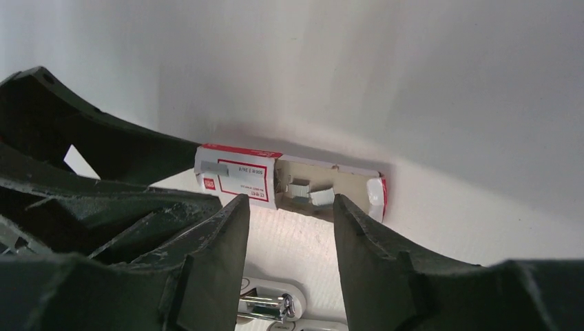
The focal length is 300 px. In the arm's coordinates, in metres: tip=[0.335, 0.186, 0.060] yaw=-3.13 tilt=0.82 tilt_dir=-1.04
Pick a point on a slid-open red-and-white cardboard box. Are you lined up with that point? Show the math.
Slid-open red-and-white cardboard box: at (290, 183)
Where the gripper would land if lowered vertically: (325, 179)
Error right in the picture ≈ -0.024 m
Error up in the picture ≈ -0.005 m
Picture right, in the arm's axes = (cos(yaw), sin(yaw)) = (cos(-3.13), sin(-3.13)) = (-1.000, -0.012)
Picture up, in the arm's axes = (-sin(yaw), cos(yaw)) = (0.012, -1.000)
Move = error right · picture right + error up · picture up = -0.024 · (-1.000, -0.012) + (-0.005) · (0.012, -1.000) = (0.024, 0.005) m
Target = tip + move = (0.335, 0.186) + (0.024, 0.005) = (0.359, 0.191) m
Length of the move = √(0.024² + 0.005²) = 0.025 m
Lined up (within 0.02 m)? 0.025 ≥ 0.02, so no
